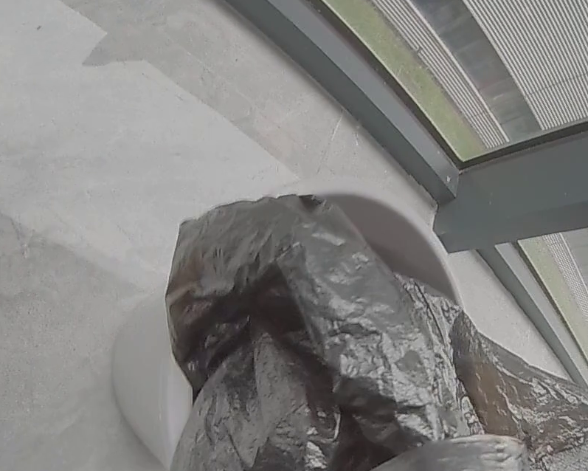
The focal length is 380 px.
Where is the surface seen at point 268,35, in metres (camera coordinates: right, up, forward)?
(-0.038, 0.282, 0.519)

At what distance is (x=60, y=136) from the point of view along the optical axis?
0.34m

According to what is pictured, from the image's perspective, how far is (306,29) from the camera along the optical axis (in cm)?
51.1

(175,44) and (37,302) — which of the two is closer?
(37,302)

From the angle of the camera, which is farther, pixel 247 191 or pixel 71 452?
pixel 247 191

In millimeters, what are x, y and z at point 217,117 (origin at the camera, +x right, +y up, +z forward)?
(-91, 140, 452)

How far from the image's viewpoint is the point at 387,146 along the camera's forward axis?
24.80 inches

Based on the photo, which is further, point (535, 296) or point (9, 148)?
point (535, 296)

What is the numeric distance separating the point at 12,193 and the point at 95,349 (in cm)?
16.1

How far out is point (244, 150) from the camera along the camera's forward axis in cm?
46.6

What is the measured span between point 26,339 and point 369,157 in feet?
1.70

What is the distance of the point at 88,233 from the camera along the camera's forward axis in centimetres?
34.1

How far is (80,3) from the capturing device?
37.2 cm

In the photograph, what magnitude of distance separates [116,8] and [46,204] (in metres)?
0.24

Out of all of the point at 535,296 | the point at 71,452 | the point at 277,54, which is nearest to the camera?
the point at 71,452

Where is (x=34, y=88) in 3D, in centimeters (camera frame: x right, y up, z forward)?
(-25.2, 15.3, 33.3)

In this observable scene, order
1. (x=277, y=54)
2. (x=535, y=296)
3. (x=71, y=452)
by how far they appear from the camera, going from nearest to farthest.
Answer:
(x=71, y=452) < (x=277, y=54) < (x=535, y=296)

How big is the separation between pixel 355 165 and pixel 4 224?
1.508 feet

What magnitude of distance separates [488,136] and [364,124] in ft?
0.80

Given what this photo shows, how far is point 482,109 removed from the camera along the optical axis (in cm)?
61.6

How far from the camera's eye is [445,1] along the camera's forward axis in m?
0.51

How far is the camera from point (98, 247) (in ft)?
1.13

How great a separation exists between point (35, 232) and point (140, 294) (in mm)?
115
